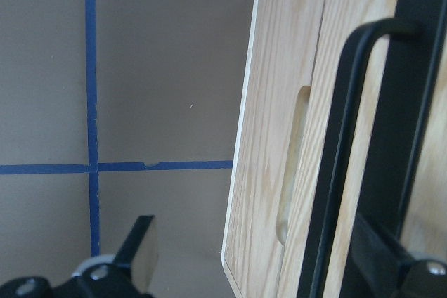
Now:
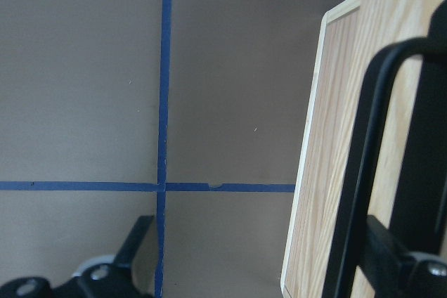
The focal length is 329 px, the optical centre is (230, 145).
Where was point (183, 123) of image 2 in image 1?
[113, 100]
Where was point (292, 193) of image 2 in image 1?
[230, 169]
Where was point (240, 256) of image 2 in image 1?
[179, 234]
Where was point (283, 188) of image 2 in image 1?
[221, 164]
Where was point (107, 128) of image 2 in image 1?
[28, 107]
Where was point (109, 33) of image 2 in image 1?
[24, 2]
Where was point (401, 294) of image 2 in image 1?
on the gripper
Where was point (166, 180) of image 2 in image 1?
[98, 161]
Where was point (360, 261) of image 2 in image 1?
on the gripper
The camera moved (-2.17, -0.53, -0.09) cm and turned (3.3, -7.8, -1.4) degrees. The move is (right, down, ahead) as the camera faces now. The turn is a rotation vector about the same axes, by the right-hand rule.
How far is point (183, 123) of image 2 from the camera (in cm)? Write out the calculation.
Same point in image 1: (113, 100)
Lens distortion: small
Corrected for the turn = (113, 100) rotated by (-3.3, 7.8, 1.4) degrees = (163, 118)
Disparity in x = 163 − 183 = -20 px
Pixels from centre = 163 − 230 = -67 px
Depth = (focal length × move right − pixels from centre × move ahead) ÷ disparity = (329 × (-2.17) − (-67) × (-0.09)) ÷ (-20) = (-713.93 − 6.03) ÷ (-20) = -719.96 ÷ (-20) = 36.0 cm
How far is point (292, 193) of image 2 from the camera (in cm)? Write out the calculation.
Same point in image 1: (230, 169)
Lens distortion: small
Corrected for the turn = (230, 169) rotated by (-3.3, 7.8, 1.4) degrees = (274, 189)
Disparity in x = 274 − 292 = -18 px
Pixels from centre = 274 − 230 = 44 px
Depth = (focal length × move right − pixels from centre × move ahead) ÷ disparity = (329 × (-2.17) − 44 × (-0.09)) ÷ (-18) = (-713.93 − (-3.96)) ÷ (-18) = -709.97 ÷ (-18) = 39.4 cm
